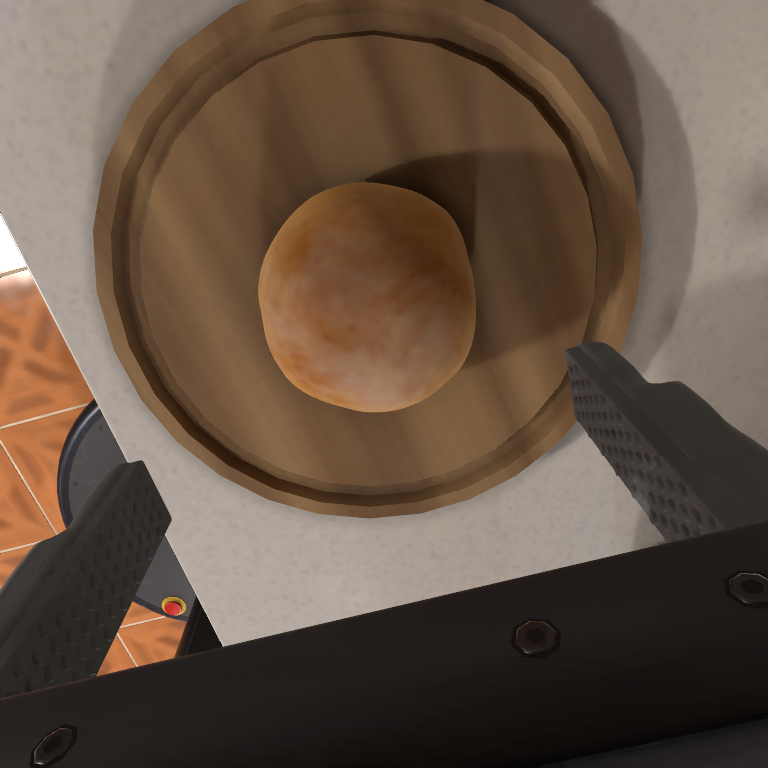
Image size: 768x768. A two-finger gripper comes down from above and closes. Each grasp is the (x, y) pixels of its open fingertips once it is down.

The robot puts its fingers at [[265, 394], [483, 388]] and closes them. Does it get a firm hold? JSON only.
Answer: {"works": false, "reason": "slips"}

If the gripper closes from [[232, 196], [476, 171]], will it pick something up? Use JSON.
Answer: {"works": false, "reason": "slips"}

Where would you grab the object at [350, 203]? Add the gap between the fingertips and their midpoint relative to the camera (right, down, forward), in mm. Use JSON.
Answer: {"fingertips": [[252, 298], [487, 291]], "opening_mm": 90, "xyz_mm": [-5, -34, 229]}

